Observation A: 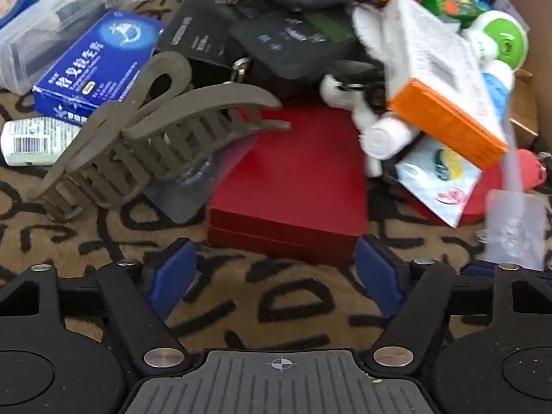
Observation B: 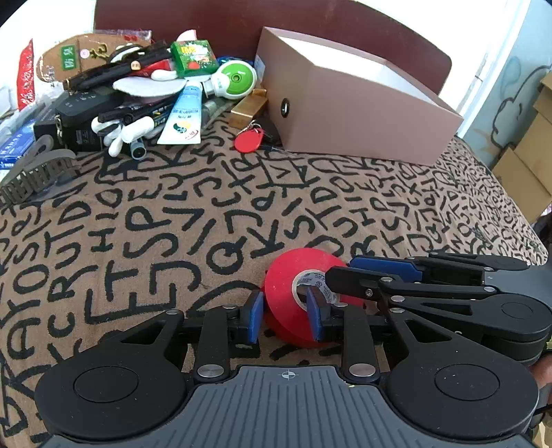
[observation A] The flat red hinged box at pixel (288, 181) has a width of 2.6 inches.
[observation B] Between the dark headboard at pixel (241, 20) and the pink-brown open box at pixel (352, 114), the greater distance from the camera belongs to the dark headboard.
